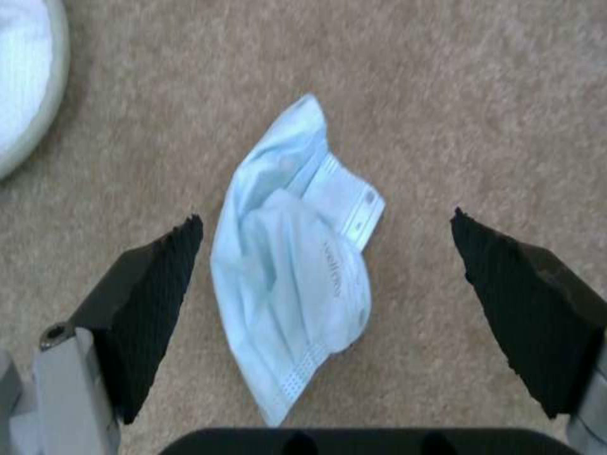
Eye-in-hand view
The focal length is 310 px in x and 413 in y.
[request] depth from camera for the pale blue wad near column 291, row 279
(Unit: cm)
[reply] 18.0cm from the camera.
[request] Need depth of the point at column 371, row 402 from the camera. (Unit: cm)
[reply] Its depth is about 19.1cm.
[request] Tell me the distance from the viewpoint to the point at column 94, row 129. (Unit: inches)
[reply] Maybe 8.3in.
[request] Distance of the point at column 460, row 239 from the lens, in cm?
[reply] Close to 12.1cm.
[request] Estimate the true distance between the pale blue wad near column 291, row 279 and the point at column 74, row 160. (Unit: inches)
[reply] Approximately 6.4in.
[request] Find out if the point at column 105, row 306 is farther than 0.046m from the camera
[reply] yes
